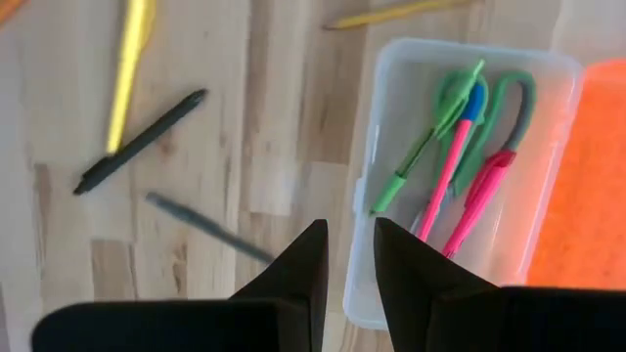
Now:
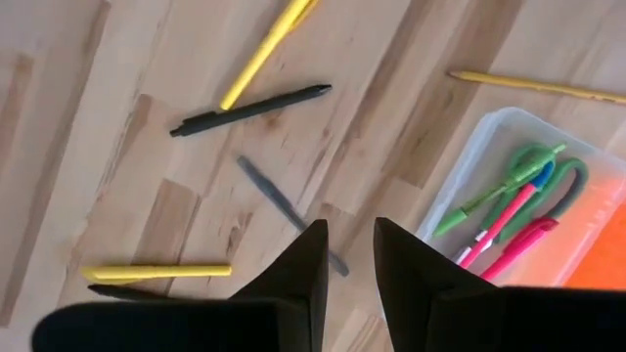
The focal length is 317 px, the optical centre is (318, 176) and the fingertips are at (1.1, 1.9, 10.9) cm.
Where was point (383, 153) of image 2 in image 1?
[291, 139]
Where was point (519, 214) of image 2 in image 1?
[468, 157]
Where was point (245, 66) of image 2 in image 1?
[113, 103]
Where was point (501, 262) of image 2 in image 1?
[466, 219]
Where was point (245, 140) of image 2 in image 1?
[148, 175]
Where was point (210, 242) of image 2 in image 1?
[158, 284]
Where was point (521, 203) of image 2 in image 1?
[462, 144]
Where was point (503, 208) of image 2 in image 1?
[445, 157]
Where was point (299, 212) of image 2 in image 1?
[230, 230]
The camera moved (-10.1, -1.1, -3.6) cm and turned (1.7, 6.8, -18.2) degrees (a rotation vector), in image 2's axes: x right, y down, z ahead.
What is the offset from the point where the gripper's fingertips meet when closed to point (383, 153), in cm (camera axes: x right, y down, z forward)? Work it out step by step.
In image 1: (291, 139)
Lens distortion: small
Corrected for the turn = (291, 139) rotated by (-1.7, -6.8, 18.2) degrees = (265, 135)
Disparity in x = 265 − 383 = -118 px
Pixels from centre = 265 − 318 = -53 px
Depth = (focal length × move right − pixels from centre × move ahead) / disparity = (317 × (-10.1) − (-53) × (-3.6)) / (-118) = (-3201.7 − 190.8) / (-118) = -3392.5 / (-118) = 28.8 cm
Right of the camera = (x − centre x) × depth / focal length = (383 − 318) × 28.8 / 317 = 5.9 cm
Down from the camera = (y − centre y) × depth / focal length = (153 − 176) × 28.8 / 317 = -2.1 cm
From the fingertips = (right, down, depth) − fingertips = (5.9, -2.1, 28.8) − (1.1, 1.9, 10.9) = (4.8, -4.0, 17.9) cm
Would the fingertips close on that exact spot? no
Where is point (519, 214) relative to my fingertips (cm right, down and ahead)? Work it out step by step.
In image 1: (468, 157)
Lens distortion: small
Corrected for the turn = (468, 157) rotated by (-1.7, -6.8, 18.2) degrees = (422, 207)
Disparity in x = 422 − 519 = -97 px
Pixels from centre = 422 − 318 = 104 px
Depth = (focal length × move right − pixels from centre × move ahead) / disparity = (317 × (-10.1) − 104 × (-3.6)) / (-97) = (-3201.7 − (-374.4)) / (-97) = -2827.3 / (-97) = 29.1 cm
Right of the camera ≈ 18.7 cm
Down from the camera ≈ 3.5 cm
From the fingertips = (right, down, depth) − fingertips = (18.7, 3.5, 29.1) − (1.1, 1.9, 10.9) = (17.6, 1.6, 18.2) cm
Would the fingertips close on that exact spot? no
